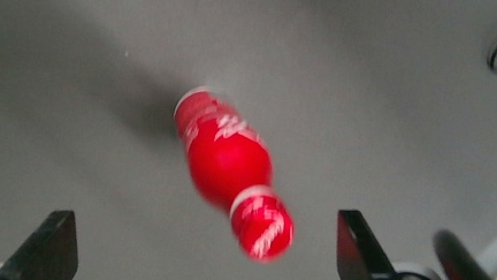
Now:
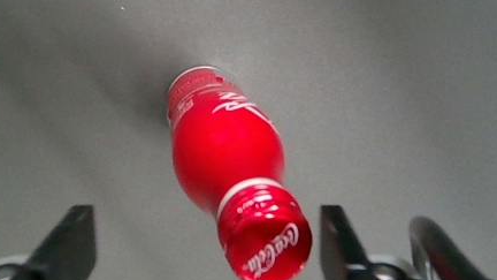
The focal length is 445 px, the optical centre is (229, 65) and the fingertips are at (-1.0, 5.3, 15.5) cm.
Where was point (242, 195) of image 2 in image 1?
[245, 203]
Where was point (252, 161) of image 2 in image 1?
[250, 175]
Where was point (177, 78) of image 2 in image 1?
[180, 102]
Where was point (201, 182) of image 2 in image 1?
[214, 193]
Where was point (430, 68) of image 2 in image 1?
[385, 57]
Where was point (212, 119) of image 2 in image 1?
[215, 145]
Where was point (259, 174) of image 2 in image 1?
[255, 183]
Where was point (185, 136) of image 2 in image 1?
[196, 159]
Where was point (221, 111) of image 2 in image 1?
[220, 138]
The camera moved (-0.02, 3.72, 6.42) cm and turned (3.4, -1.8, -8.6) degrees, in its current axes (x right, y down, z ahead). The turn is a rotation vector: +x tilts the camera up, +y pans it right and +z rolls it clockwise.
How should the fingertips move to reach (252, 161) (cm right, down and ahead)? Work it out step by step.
Match in image 1: (250, 175)
Lens distortion: small
Corrected for the turn = (250, 175) rotated by (-3.4, 1.8, 8.6) degrees = (245, 207)
Shift in y = 207 − 161 = 46 px
Pixels from centre = 207 − 65 = 142 px
Depth = (focal length × move down − pixels from centre × move ahead) / shift = (445 × 3.72 − 142 × 6.42) / 46 = (1655.4 − 911.64) / 46 = 743.76 / 46 = 16.2 cm
Right of the camera = (x − centre x) × depth / focal length = (252 − 229) × 16.2 / 445 = 0.8 cm
Down from the camera = (y − centre y) × depth / focal length = (161 − 65) × 16.2 / 445 = 3.5 cm
Offset = (right, down, depth) − fingertips = (0.8, 3.5, 16.2) − (-1.0, 5.3, 15.5) = (1.8, -1.8, 0.7) cm
Between the fingers? maybe
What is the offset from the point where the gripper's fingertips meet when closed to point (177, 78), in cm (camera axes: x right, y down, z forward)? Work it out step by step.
Match in image 1: (180, 102)
Lens distortion: small
Corrected for the turn = (180, 102) rotated by (-3.4, 1.8, 8.6) degrees = (187, 122)
Shift in y = 122 − 78 = 44 px
Pixels from centre = 122 − 65 = 57 px
Depth = (focal length × move down − pixels from centre × move ahead) / shift = (445 × 3.72 − 57 × 6.42) / 44 = (1655.4 − 365.94) / 44 = 1289.46 / 44 = 29.3 cm
Right of the camera = (x − centre x) × depth / focal length = (177 − 229) × 29.3 / 445 = -3.4 cm
Down from the camera = (y − centre y) × depth / focal length = (78 − 65) × 29.3 / 445 = 0.9 cm
Offset = (right, down, depth) − fingertips = (-3.4, 0.9, 29.3) − (-1.0, 5.3, 15.5) = (-2.4, -4.4, 13.8) cm
Between the fingers? no
